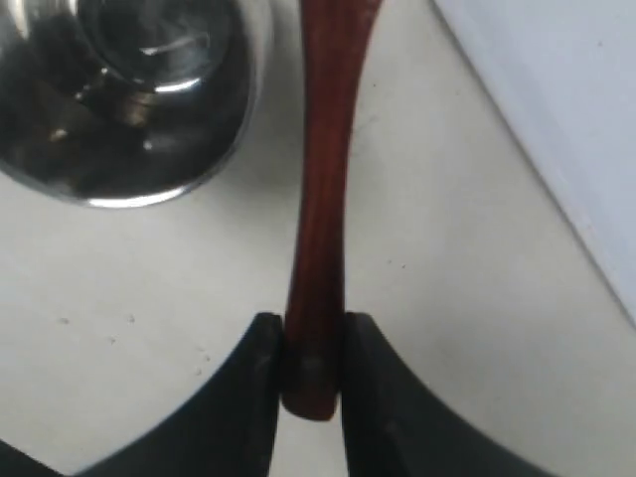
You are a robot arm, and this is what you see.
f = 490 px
### whats closer to the camera the point at 397,46 or the point at 622,267
The point at 397,46.

### For the log: distance between the point at 50,255 and the point at 21,424? A rough figure will do.
0.11 m.

### Quick one: how much further out is the point at 50,255 than the point at 339,136? A rough figure will do.
0.12 m.

